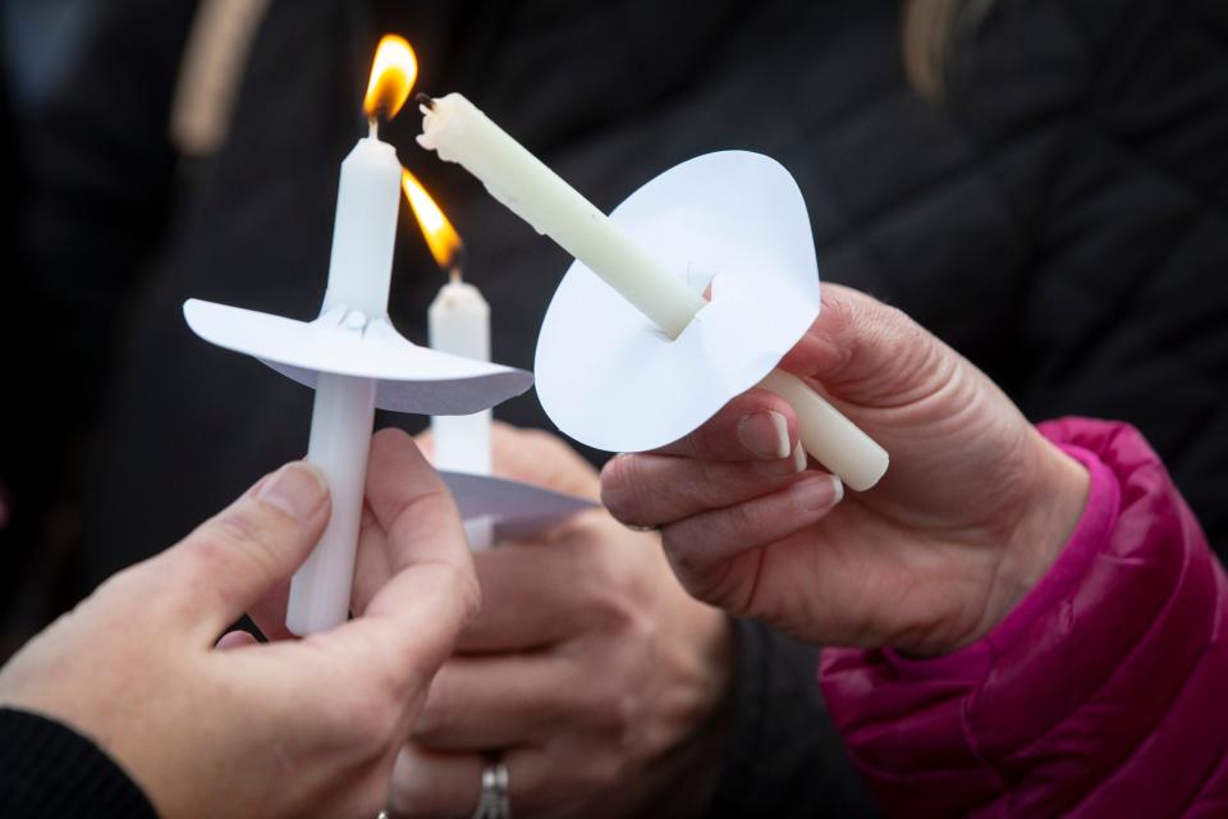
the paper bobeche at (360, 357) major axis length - 0.072 m
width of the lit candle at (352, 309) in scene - 0.012 m
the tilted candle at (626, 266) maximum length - 0.121 m
